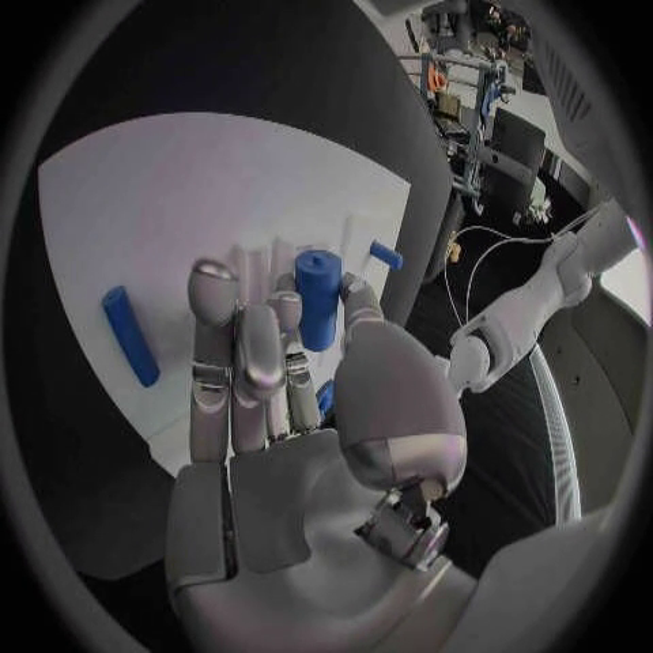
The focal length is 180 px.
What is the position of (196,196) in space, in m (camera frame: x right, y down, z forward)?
(-0.068, -0.057, 0.078)

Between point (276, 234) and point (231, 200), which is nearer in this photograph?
point (231, 200)

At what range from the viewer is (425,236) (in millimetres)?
429

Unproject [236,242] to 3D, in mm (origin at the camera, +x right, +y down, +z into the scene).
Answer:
(-55, -43, 107)

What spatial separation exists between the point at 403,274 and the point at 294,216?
1.155 feet

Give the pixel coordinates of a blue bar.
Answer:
(129, 333)

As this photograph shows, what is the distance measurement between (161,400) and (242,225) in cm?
12.2

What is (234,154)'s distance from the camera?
8.2 centimetres

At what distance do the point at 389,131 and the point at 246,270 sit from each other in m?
0.206

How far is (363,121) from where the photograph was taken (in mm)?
132

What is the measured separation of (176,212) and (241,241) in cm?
4.5

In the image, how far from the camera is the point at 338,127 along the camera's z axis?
0.119 meters

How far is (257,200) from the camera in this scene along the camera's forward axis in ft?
0.345

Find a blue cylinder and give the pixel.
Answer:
[316,298]

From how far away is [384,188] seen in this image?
0.647ft

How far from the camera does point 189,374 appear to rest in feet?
0.391

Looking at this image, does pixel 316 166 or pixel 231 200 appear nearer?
pixel 231 200

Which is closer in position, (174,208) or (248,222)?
(174,208)

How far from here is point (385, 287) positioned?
13.84 inches
